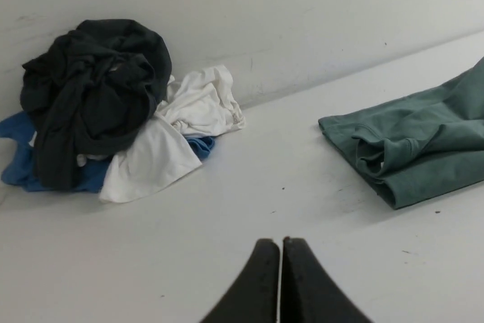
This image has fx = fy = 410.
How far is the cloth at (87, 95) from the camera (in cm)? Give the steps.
Actual size ≈ 23.8 cm
Edge pixels: (37, 133), (162, 40)
Apparent size = √((162 − 37)² + (133 − 40)²) = 156 px
Distance = focal length × actual size ÷ apparent size = 410 × 23.8 ÷ 156 = 62.6 cm
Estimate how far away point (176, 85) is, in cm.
64.7
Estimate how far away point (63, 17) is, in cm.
66.0
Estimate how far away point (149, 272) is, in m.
0.410
